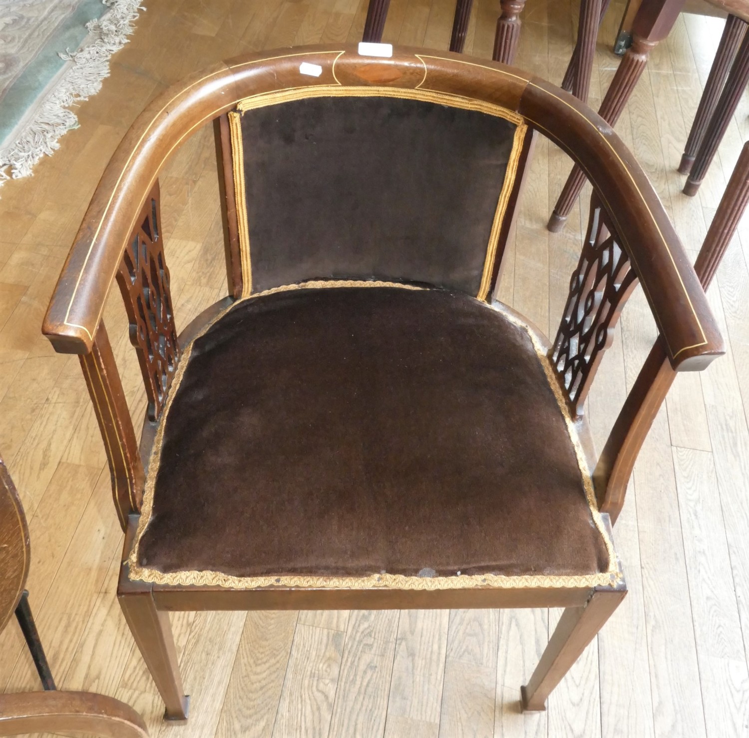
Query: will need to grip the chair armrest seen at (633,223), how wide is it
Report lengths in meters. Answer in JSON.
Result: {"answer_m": 0.05}
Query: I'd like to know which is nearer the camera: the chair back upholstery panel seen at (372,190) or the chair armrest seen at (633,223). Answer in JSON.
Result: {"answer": "chair armrest"}
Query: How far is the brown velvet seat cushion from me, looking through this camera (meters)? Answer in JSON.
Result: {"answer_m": 1.25}
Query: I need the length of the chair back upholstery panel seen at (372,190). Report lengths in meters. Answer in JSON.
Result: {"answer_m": 0.31}
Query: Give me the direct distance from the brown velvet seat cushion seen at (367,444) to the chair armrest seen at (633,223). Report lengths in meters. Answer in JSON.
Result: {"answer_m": 0.35}
